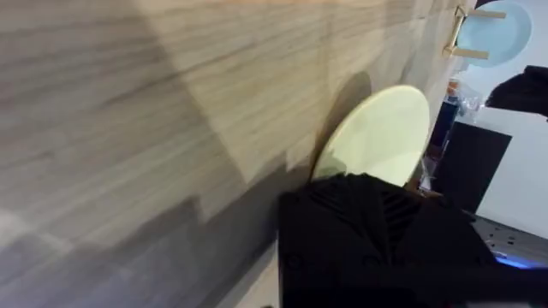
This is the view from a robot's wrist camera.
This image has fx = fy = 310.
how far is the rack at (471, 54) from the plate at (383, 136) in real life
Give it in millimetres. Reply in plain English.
The estimated distance from the rack at (471, 54) to the plate at (383, 136) is 493 millimeters.

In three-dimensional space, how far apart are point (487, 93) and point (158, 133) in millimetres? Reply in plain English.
The distance of point (487, 93) from point (158, 133) is about 2708 millimeters.

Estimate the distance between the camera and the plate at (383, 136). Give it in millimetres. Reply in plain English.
In this image, the depth of the plate at (383, 136) is roughly 211 millimeters.

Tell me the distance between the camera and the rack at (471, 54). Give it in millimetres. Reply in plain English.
From the viewpoint of this photo, the rack at (471, 54) is 570 millimeters away.

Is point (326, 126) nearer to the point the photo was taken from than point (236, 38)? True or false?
false

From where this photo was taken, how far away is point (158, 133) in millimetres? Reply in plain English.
Point (158, 133) has a depth from the camera of 83 millimeters.

